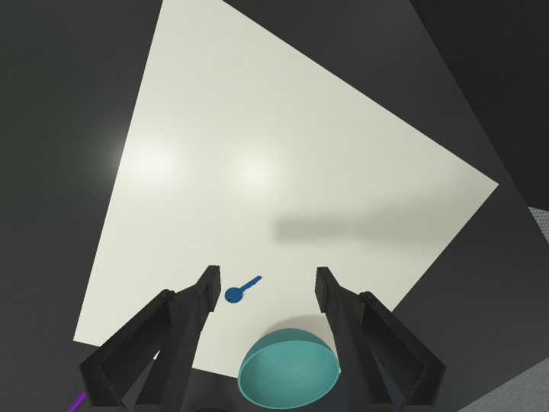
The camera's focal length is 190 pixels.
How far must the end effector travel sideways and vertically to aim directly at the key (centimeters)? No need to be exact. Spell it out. Four centimetres to the left, eight centimetres down.
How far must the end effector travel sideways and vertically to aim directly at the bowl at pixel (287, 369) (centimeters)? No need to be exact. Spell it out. Three centimetres to the right, twenty-two centimetres down.
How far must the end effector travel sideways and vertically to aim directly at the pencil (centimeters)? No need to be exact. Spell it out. Twenty-seven centimetres to the left, twenty-five centimetres down.
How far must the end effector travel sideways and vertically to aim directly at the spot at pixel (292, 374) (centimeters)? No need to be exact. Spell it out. Three centimetres to the right, twenty-two centimetres down.
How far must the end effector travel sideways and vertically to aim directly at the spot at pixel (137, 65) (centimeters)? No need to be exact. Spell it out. Eleven centimetres to the left, sixteen centimetres up.
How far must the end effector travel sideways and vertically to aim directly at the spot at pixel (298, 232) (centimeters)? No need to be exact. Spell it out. Three centimetres to the right, zero centimetres up.
